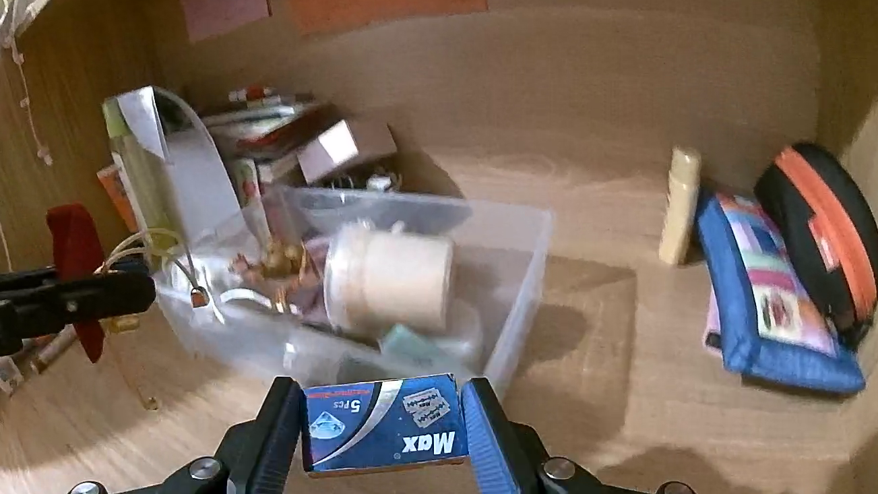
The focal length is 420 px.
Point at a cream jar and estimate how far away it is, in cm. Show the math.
Position in the image: (391, 281)
Endpoints: (324, 275), (451, 287)
Apparent size = sqrt((451 - 324)**2 + (287 - 275)**2) = 128 px
Actual size ~ 6.9 cm
Distance from the camera = focal length * actual size / apparent size = 420 * 6.9 / 128 = 22.6 cm
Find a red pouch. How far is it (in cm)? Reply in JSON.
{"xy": [71, 242], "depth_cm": 15.0}
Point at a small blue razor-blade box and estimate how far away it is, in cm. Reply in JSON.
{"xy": [385, 428], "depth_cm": 11.3}
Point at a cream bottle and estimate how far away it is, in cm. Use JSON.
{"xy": [678, 205], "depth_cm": 26.6}
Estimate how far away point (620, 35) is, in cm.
25.2
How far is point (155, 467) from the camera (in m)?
0.236
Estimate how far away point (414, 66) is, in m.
0.358
